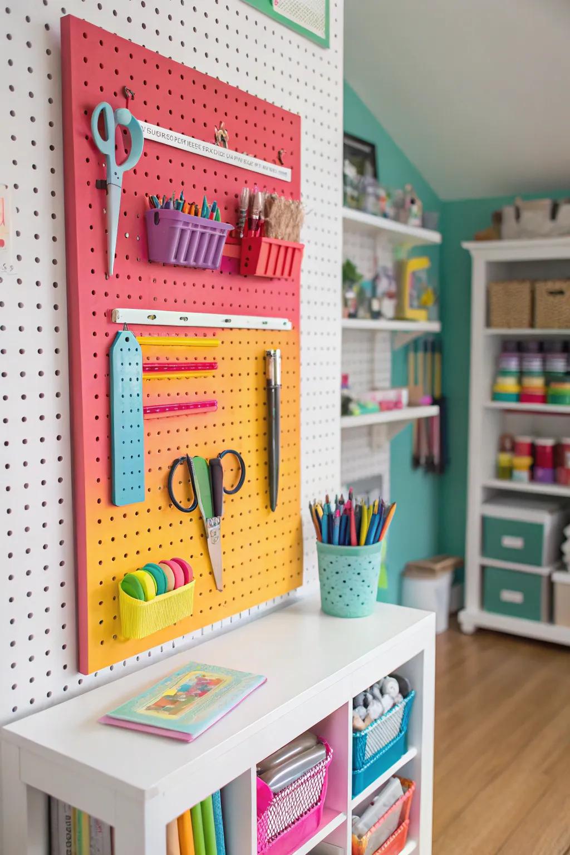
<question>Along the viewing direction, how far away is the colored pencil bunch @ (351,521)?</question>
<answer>186 centimetres</answer>
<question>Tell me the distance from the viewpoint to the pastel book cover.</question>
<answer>151 centimetres</answer>
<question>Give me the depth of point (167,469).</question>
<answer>167 centimetres</answer>
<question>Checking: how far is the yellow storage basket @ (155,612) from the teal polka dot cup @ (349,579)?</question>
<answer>36 centimetres</answer>
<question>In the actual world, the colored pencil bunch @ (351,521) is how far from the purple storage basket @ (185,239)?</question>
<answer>51 centimetres</answer>
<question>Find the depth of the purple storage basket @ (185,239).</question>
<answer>161 centimetres</answer>
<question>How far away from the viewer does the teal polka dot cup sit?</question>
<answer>184 centimetres</answer>
